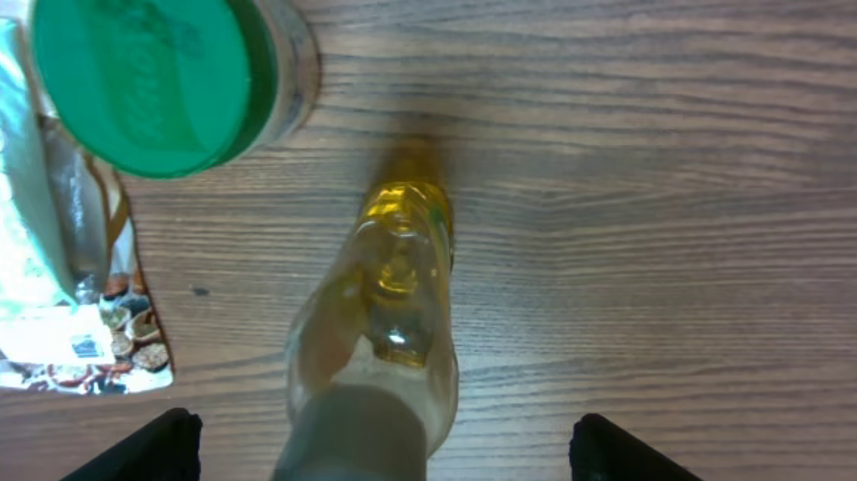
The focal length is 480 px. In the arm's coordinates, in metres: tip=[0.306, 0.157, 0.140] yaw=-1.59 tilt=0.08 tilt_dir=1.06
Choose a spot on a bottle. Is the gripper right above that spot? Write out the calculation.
Bottle: pixel (373, 374)
Going straight down, the gripper lands at: (395, 436)
Error right in the picture ≈ -0.005 m
Error up in the picture ≈ 0.008 m
Picture right, in the arm's axes = (cos(yaw), sin(yaw)) = (cos(-1.59), sin(-1.59)) = (-0.019, -1.000)
Picture up, in the arm's axes = (-sin(yaw), cos(yaw)) = (1.000, -0.019)
Move = error right * picture right + error up * picture up = -0.005 * (-0.019, -1.000) + 0.008 * (1.000, -0.019) = (0.008, 0.005) m
Target = tip + move = (0.306, 0.157) + (0.008, 0.005) = (0.314, 0.162) m
Length of the move = sqrt(0.008^2 + 0.005^2) = 0.009 m
Lined up (within 0.02 m)? 0.009 < 0.02, so yes
